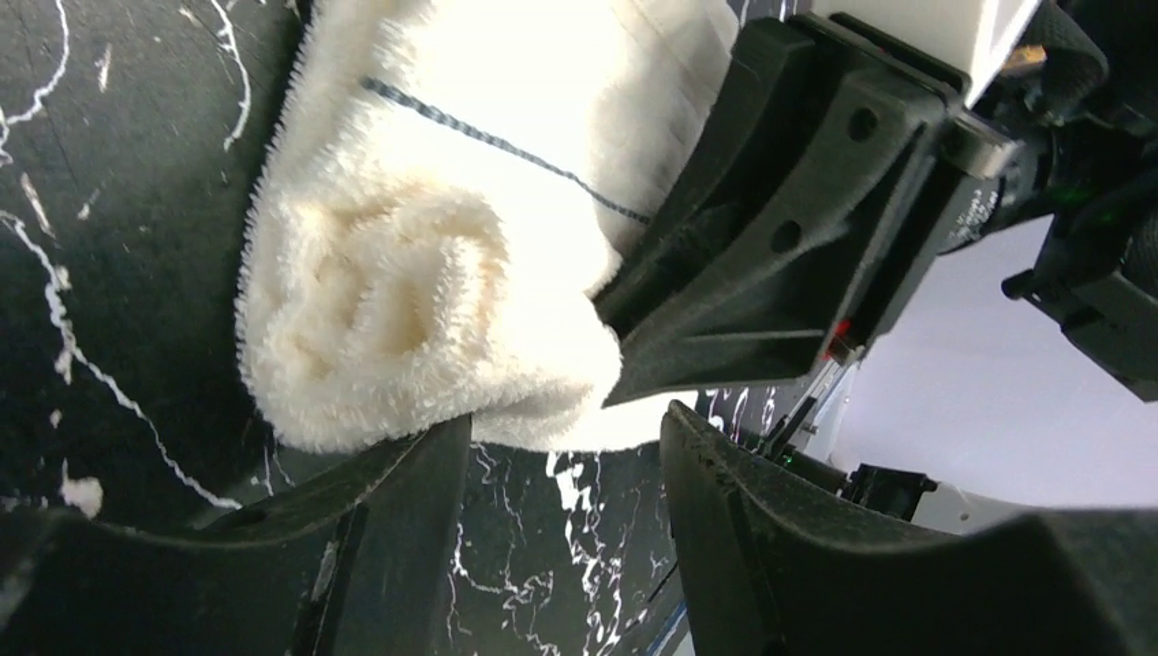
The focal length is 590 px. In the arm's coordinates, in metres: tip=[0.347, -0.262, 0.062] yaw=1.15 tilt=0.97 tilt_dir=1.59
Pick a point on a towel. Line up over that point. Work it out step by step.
Towel: at (488, 130)
Where the gripper would land: (533, 395)
Gap right in the image ≈ 0.008 m, ignoring height (the point only appears left of the landing spot because of the viewpoint)
Gap up in the image ≈ 0.064 m
Image right, in the arm's axes = (cos(yaw), sin(yaw)) = (cos(1.15), sin(1.15)) = (0.408, 0.913)
Image up, in the arm's axes = (-sin(yaw), cos(yaw)) = (-0.913, 0.408)
Move = gap right × image right + gap up × image up = 0.008 × (0.408, 0.913) + 0.064 × (-0.913, 0.408) = (-0.055, 0.033) m
Goal = tip + move = (0.347, -0.262) + (-0.055, 0.033) = (0.292, -0.229) m
Distance to move = √((-0.055)² + 0.033²) = 0.064 m
Lined up to begin with (within 0.02 m)? 0.064 ≥ 0.02, so no
